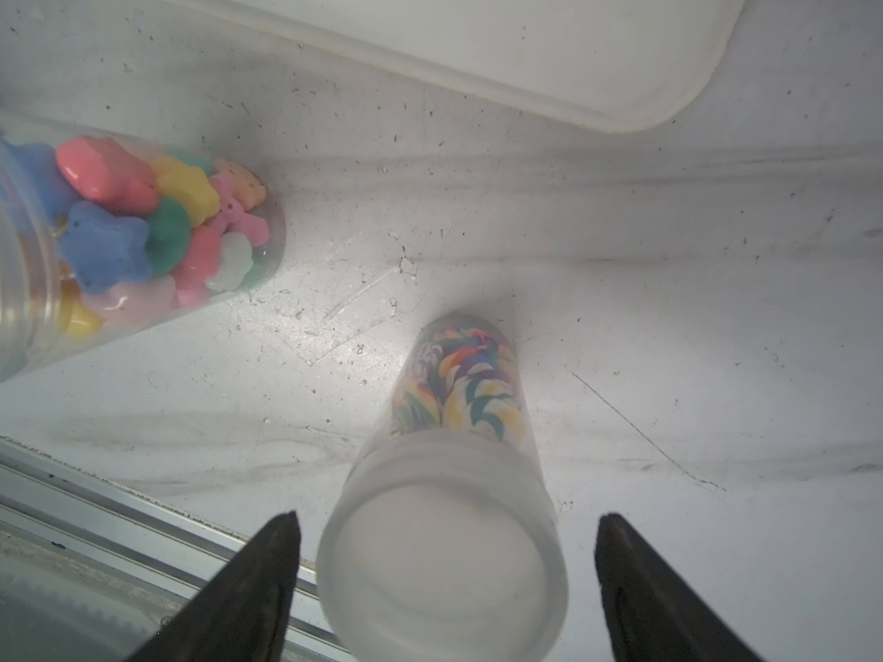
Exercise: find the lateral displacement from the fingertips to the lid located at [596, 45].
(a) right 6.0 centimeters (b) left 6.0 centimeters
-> a
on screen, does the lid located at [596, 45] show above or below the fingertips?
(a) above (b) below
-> a
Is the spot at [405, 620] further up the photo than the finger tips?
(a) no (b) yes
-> a
